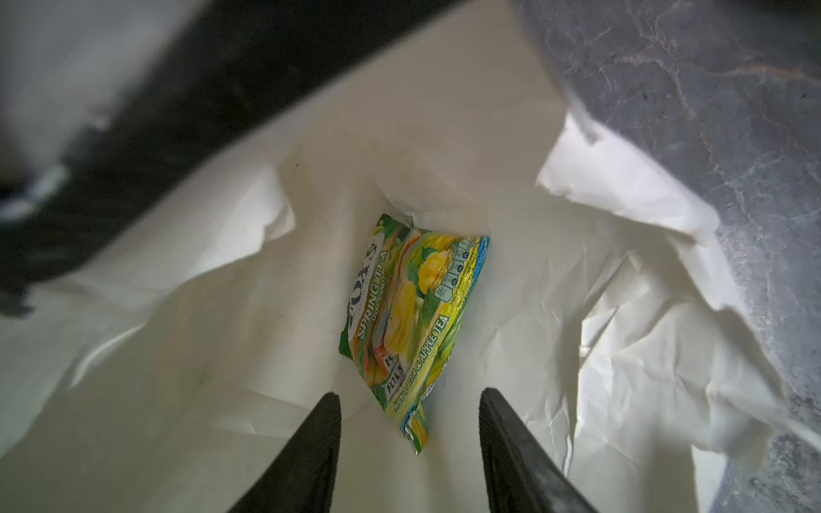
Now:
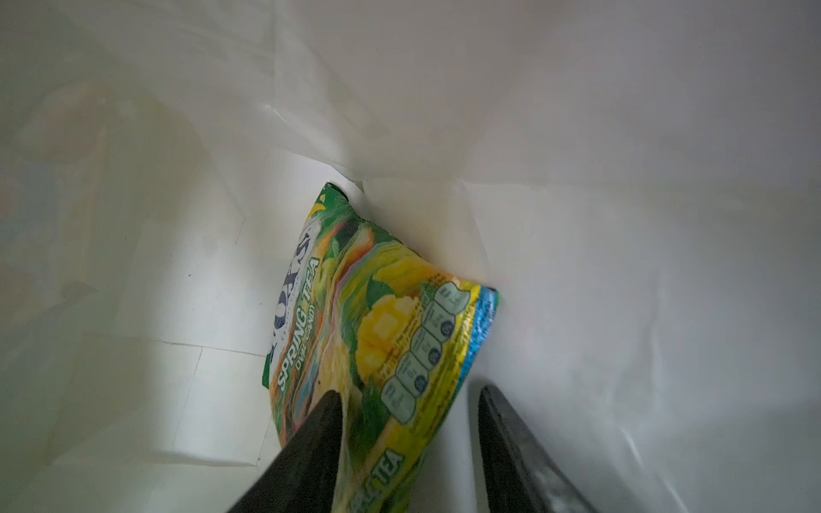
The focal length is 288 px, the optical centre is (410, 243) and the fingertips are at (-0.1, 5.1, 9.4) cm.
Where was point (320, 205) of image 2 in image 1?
[380, 227]
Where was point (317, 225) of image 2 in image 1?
[381, 235]
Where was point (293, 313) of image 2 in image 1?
[368, 289]
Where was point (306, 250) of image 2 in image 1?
[375, 250]
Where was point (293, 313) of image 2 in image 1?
[367, 290]
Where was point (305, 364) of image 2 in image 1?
[379, 314]
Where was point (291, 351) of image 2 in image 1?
[367, 313]
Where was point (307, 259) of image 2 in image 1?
[377, 254]
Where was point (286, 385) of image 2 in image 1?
[365, 333]
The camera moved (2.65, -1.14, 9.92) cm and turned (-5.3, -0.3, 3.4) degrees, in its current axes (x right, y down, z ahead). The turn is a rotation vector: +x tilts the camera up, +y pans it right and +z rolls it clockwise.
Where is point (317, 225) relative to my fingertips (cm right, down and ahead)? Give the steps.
In image 1: (381, 235)
Lens distortion: small
With the camera's turn undone = (381, 235) rotated by (5.3, 0.3, -3.4) degrees = (381, 210)
Shift in x = 381 - 317 = 64 px
Pixels from centre = 381 - 410 = -29 px
Depth = (focal length · move right - pixels from centre · move ahead) / shift = (288 · 2.65 - (-29) · 9.92) / 64 = (763.2 - (-287.68)) / 64 = 1050.88 / 64 = 16.4 cm
Right of the camera = (x - centre x) · depth / focal length = (317 - 410) · 16.4 / 288 = -5.3 cm
Down from the camera = (y - centre y) · depth / focal length = (225 - 243) · 16.4 / 288 = -1.0 cm
From the fingertips = (right, down, depth) - fingertips = (-5.3, -1.0, 16.4) - (-0.1, 5.1, 9.4) = (-5.2, -6.1, 7.0) cm
Between the fingers? no
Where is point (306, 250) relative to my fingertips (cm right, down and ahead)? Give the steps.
In image 1: (375, 250)
Lens distortion: small
With the camera's turn undone = (375, 250) rotated by (5.3, 0.3, -3.4) degrees = (376, 225)
Shift in x = 376 - 306 = 70 px
Pixels from centre = 376 - 410 = -34 px
Depth = (focal length · move right - pixels from centre · move ahead) / shift = (288 · 2.65 - (-34) · 9.92) / 70 = (763.2 - (-337.28)) / 70 = 1100.48 / 70 = 15.7 cm
Right of the camera = (x - centre x) · depth / focal length = (306 - 410) · 15.7 / 288 = -5.7 cm
Down from the camera = (y - centre y) · depth / focal length = (250 - 243) · 15.7 / 288 = 0.4 cm
From the fingertips = (right, down, depth) - fingertips = (-5.7, 0.4, 15.7) - (-0.1, 5.1, 9.4) = (-5.6, -4.7, 6.3) cm
Between the fingers? no
